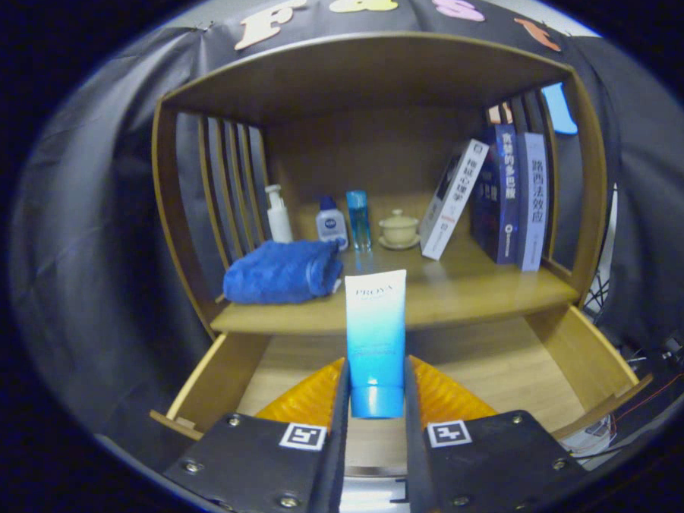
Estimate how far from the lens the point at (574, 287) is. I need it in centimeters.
23.4
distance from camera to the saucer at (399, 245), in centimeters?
48.8
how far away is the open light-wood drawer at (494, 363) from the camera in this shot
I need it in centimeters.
28.2
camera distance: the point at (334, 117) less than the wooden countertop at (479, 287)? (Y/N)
N
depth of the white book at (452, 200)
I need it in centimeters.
37.3
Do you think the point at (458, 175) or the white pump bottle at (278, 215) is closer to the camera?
point at (458, 175)
